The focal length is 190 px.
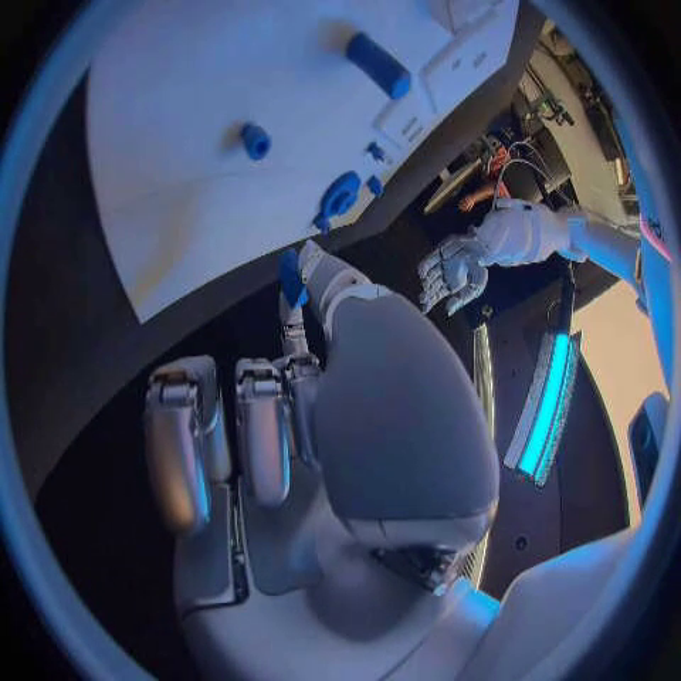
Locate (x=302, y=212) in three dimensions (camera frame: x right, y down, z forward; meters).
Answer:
(-0.039, -0.124, 0.213)

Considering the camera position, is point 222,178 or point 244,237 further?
point 244,237

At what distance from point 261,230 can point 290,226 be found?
0.049m

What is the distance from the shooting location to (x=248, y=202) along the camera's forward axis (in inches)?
5.22

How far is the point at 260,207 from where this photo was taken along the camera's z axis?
150 mm

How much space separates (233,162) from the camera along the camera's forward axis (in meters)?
0.088

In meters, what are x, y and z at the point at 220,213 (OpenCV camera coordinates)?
(-0.086, -0.076, 0.118)

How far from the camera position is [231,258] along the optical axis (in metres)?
0.181

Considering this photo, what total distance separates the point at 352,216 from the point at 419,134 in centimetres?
17.9

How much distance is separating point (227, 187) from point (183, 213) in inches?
1.28

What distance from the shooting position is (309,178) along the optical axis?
0.540 ft

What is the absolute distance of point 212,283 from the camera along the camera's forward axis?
185mm

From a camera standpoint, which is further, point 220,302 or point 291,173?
point 220,302

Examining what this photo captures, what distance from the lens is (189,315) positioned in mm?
193

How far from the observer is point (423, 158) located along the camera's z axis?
302 mm

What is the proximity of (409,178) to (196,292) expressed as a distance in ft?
1.501
